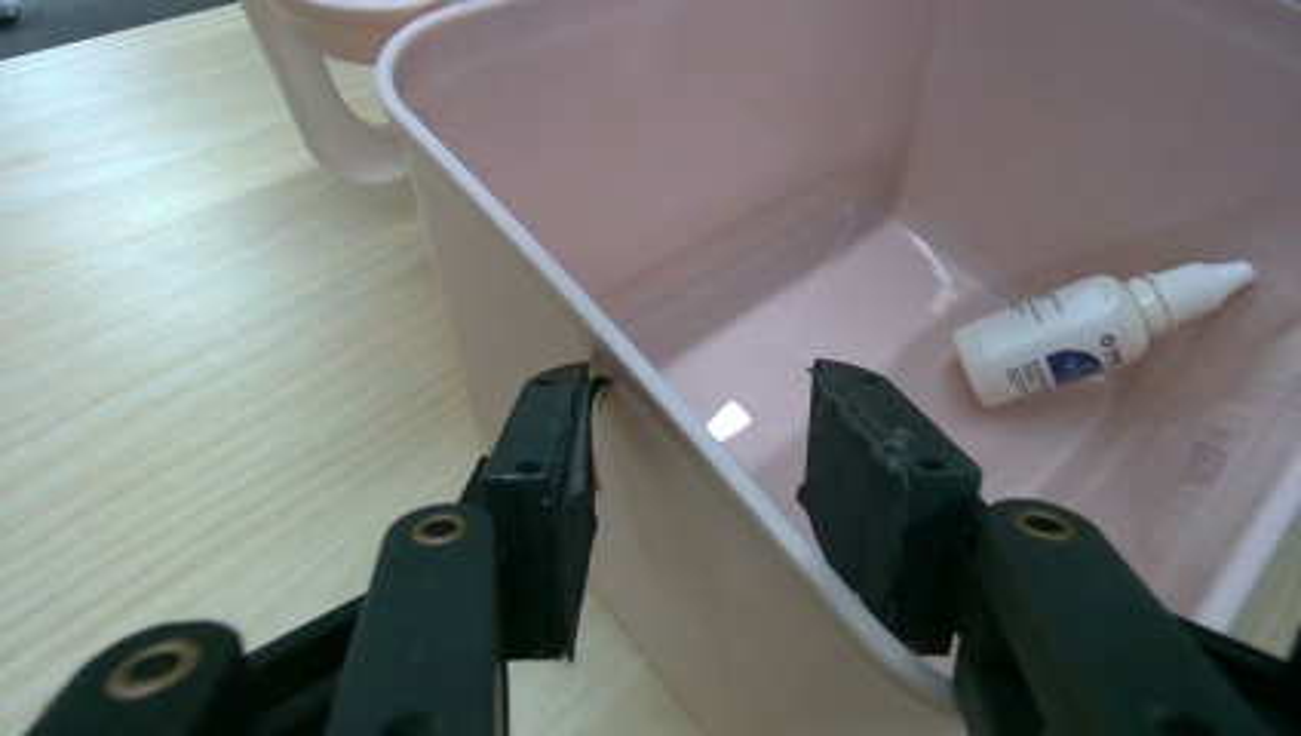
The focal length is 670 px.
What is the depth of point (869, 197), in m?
0.29
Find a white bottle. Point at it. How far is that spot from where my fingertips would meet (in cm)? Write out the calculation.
Where the fingertips would meet: pixel (707, 412), depth ≈ 11.4 cm
White bottle: pixel (1072, 332), depth ≈ 21.6 cm
Ahead = object depth − fingertip depth = 21.6 − 11.4 = 10.2 cm
Right of the fingertips ≈ 12.8 cm
Down from the fingertips ≈ -1.9 cm
Straight-line distance = √(ahead² + right² + down²) = √(10.2² + 12.8² + (-1.9)²) = 16.5 cm
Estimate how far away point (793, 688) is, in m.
0.09
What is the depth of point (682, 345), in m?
0.25
